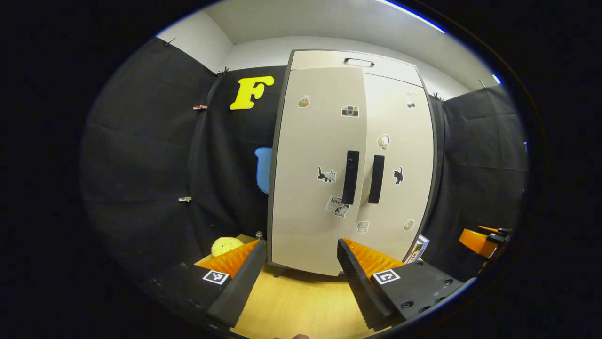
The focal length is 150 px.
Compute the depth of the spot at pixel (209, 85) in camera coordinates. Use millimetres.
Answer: 810 mm
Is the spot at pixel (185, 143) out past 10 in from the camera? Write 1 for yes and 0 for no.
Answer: 1
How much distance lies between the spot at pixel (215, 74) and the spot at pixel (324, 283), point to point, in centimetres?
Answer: 166.9 cm
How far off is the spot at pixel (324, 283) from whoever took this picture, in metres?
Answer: 0.447 m
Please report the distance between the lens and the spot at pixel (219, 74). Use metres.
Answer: 0.856 m
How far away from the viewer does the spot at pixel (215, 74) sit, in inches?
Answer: 32.5 in
